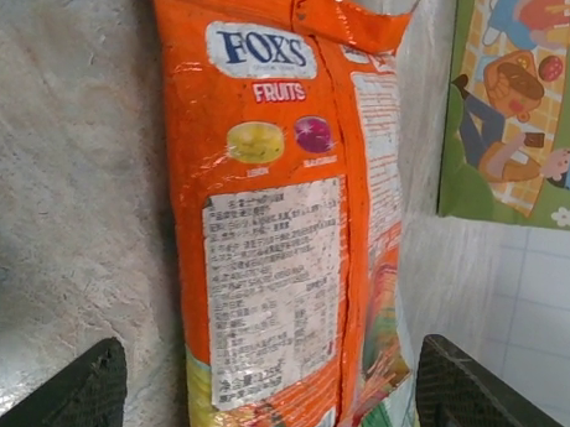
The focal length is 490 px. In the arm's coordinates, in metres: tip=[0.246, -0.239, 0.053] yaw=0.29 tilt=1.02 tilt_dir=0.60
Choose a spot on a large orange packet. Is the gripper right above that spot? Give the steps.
Large orange packet: at (281, 100)
Going straight down, the gripper lands at: (113, 306)
Error right in the image ≈ 0.042 m
Error up in the image ≈ 0.049 m
Image right, in the arm's axes = (cos(yaw), sin(yaw)) = (cos(0.29), sin(0.29)) = (0.958, 0.286)
Image up, in the arm's axes = (-sin(yaw), cos(yaw)) = (-0.286, 0.958)
Move = error right * image right + error up * image up = 0.042 * (0.958, 0.286) + 0.049 * (-0.286, 0.958) = (0.026, 0.059) m
Target = tip + move = (0.246, -0.239) + (0.026, 0.059) = (0.272, -0.180) m
Length of the move = sqrt(0.026^2 + 0.059^2) = 0.064 m
Lined up (within 0.02 m)? 0.064 >= 0.02, so no
